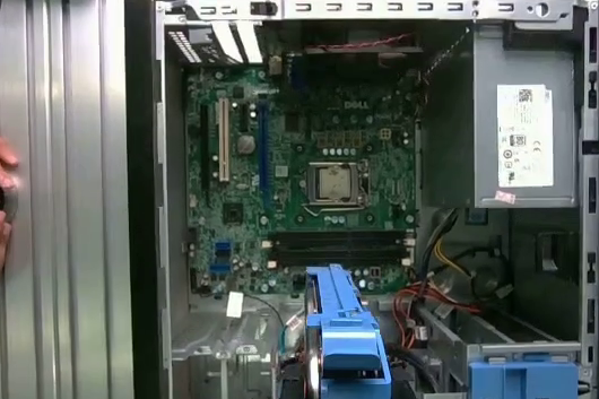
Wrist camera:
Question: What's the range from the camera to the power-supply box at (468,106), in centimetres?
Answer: Looking through the camera, the power-supply box at (468,106) is about 35.3 cm away.

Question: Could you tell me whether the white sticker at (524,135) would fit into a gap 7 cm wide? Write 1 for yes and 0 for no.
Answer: 1

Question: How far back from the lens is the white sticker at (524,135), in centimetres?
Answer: In this image, the depth of the white sticker at (524,135) is roughly 34.1 cm.

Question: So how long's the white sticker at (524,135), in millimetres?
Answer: Measured end to end, the white sticker at (524,135) is approximately 78 mm.

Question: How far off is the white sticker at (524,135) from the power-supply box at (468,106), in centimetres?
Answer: The white sticker at (524,135) lies at a distance from the power-supply box at (468,106) of about 4.8 cm.

